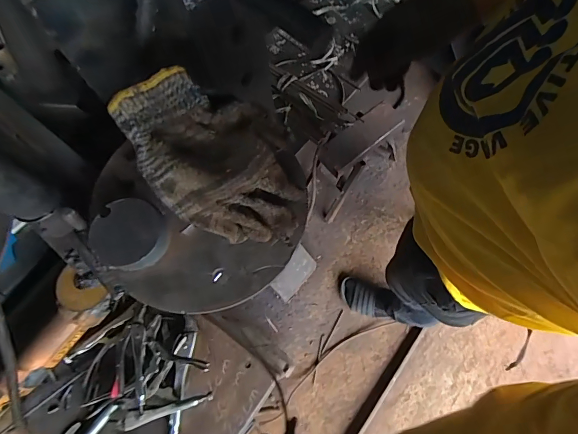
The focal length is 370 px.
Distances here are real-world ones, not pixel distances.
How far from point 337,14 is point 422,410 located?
126.2 cm

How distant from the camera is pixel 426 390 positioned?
3.755ft

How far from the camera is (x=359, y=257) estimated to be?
4.189 feet

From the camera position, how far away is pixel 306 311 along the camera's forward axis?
1.219 m

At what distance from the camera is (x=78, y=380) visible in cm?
70.5

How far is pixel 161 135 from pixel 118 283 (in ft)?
0.542

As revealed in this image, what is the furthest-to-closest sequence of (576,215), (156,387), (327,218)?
1. (327,218)
2. (156,387)
3. (576,215)

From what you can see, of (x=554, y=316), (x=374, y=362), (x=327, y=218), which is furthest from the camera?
(x=327, y=218)

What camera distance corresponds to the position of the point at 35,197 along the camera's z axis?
0.425 metres

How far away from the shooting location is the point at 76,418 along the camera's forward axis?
687mm

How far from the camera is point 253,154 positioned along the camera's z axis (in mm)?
364

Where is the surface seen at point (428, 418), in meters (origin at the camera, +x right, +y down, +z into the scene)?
(0.443, 0.637, 1.116)

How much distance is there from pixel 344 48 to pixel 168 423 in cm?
102.2

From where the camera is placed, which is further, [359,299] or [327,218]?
[327,218]

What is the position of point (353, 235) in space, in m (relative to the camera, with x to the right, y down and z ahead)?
(0.236, 0.065, 1.305)

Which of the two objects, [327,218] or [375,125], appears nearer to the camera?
[375,125]

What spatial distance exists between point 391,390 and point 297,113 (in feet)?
2.933

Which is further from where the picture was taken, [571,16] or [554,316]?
[554,316]

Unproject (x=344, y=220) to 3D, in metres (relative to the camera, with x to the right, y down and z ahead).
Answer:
(0.205, 0.014, 1.325)

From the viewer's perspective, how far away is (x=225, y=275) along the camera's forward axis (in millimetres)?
412

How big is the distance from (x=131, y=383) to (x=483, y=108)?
0.692 m

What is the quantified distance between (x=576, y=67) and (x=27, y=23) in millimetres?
579

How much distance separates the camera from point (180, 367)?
2.243 feet
